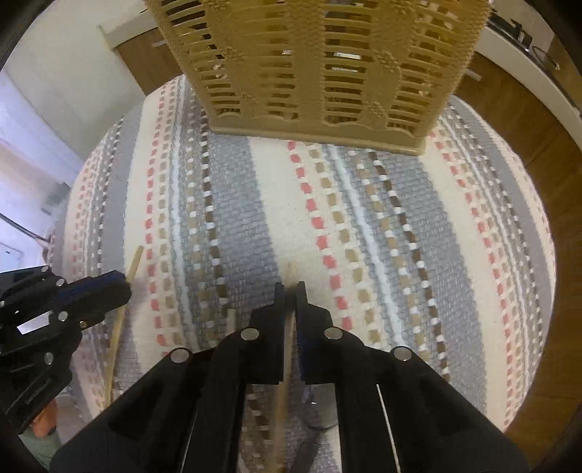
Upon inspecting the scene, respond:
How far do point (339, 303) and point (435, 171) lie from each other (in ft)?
0.407

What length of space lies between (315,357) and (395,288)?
77 millimetres

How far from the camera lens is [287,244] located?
138 mm

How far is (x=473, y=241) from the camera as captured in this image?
0.406 feet

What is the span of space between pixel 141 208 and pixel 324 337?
6.76 inches

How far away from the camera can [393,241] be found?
0.430 feet

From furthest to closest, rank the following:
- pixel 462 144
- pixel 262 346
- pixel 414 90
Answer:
pixel 462 144
pixel 414 90
pixel 262 346

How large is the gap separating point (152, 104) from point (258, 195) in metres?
0.207

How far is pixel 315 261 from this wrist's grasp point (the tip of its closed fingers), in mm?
26

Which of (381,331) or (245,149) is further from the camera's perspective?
(245,149)

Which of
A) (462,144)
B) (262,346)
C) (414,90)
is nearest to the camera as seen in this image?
(262,346)

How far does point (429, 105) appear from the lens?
0.102 metres

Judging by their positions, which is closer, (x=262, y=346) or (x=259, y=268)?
(x=262, y=346)

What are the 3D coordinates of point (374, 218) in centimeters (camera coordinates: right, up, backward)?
(5.4, 1.2, -13.7)

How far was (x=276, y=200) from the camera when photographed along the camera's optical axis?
0.147 meters

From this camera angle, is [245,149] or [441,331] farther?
[245,149]

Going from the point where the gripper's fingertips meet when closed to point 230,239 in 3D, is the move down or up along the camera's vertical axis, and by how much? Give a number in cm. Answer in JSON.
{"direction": "up", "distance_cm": 3.4}

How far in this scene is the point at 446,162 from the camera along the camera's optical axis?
0.472ft

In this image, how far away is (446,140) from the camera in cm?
15.0

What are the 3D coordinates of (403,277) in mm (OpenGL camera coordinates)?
(70, -25, -124)

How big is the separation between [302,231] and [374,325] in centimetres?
7.3

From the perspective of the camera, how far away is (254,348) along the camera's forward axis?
0.241 feet

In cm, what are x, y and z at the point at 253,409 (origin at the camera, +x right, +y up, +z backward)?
(-2.3, -10.8, -10.9)

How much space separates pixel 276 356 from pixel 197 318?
0.080 metres

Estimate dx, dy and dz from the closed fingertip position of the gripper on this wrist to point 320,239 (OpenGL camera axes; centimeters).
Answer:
(1.7, 3.5, -0.7)

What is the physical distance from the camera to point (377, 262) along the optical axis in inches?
5.06

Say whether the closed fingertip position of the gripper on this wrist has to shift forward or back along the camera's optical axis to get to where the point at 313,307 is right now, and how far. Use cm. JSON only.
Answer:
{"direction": "back", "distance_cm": 3.1}
